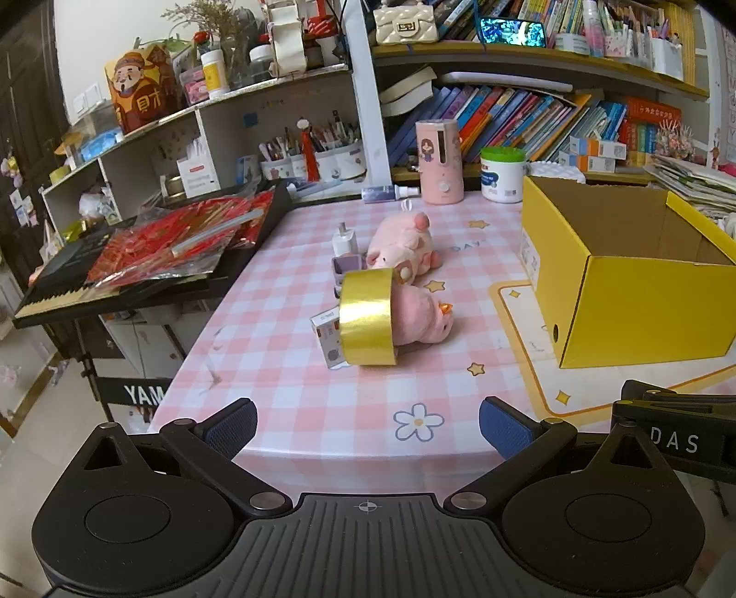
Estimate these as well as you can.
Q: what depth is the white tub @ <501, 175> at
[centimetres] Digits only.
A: 59
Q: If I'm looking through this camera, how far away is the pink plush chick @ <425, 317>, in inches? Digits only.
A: 12
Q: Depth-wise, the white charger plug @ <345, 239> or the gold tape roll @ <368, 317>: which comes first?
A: gold tape roll
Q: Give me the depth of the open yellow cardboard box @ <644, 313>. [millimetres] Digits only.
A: 229
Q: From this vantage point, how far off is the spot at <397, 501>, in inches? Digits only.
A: 2
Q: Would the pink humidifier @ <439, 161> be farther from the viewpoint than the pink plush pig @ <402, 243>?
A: yes
